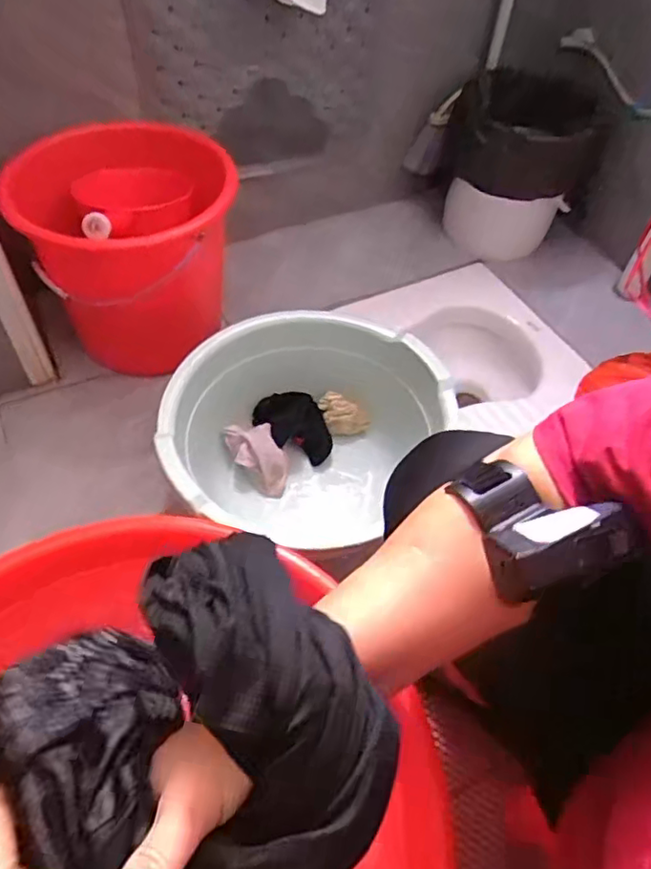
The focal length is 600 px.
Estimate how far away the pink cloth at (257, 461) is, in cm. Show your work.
Opposite edges: (237, 425), (277, 497)
Real span: about 12.0 cm
Span in pixels = sqrt((277 - 237)^2 + (497 - 425)^2) = 82 px
Distance from the camera = focal length * real span / span in pixels = 600 * 12.0 / 82 = 87.8 cm
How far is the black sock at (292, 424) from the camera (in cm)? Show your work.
Opposite edges: (262, 398), (328, 457)
Real span: about 13.4 cm
Span in pixels = sqrt((328 - 262)^2 + (457 - 398)^2) = 89 px
Distance from the camera = focal length * real span / span in pixels = 600 * 13.4 / 89 = 90.3 cm
